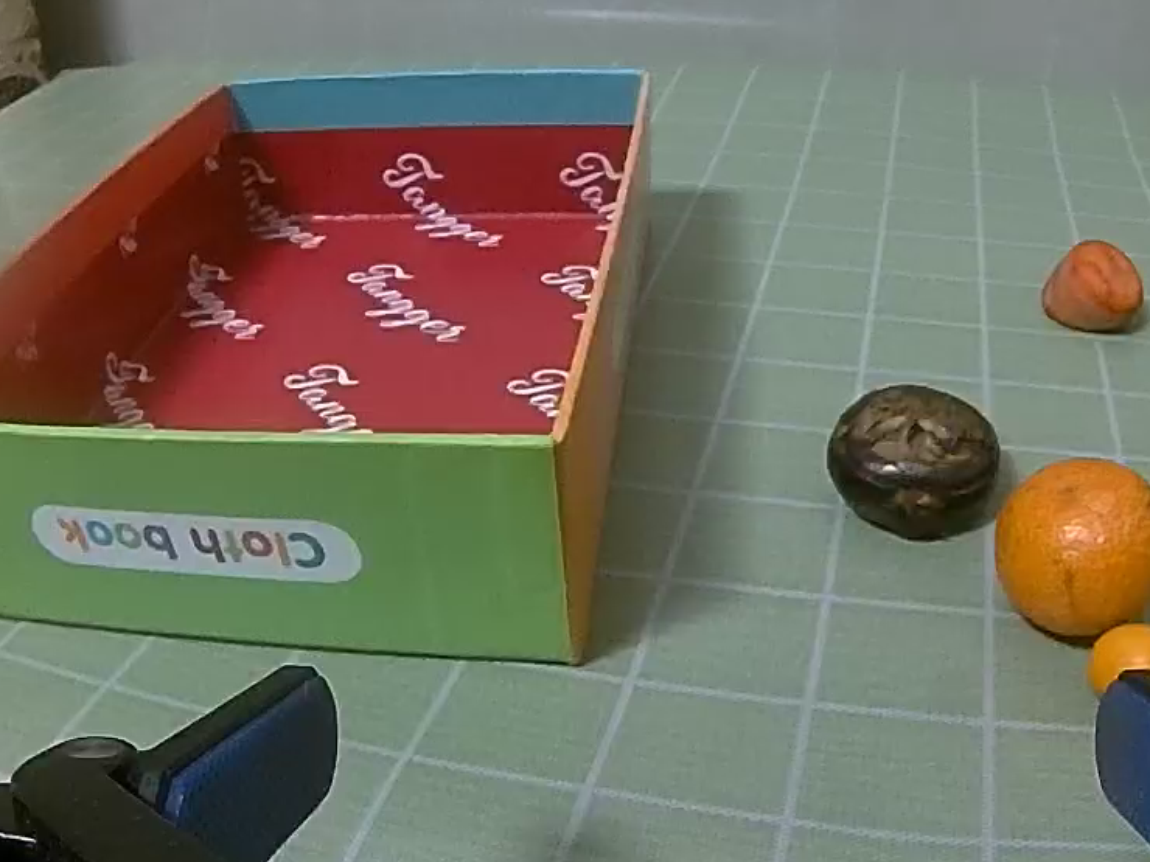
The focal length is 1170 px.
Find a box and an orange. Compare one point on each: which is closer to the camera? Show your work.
Box: pixel (302, 381), depth ≈ 33.4 cm
Orange: pixel (1088, 528), depth ≈ 23.3 cm
Compare the depths: 23.3 < 33.4
Closer: orange
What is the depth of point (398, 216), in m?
0.437
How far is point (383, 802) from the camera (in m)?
0.206
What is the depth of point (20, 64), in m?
0.674
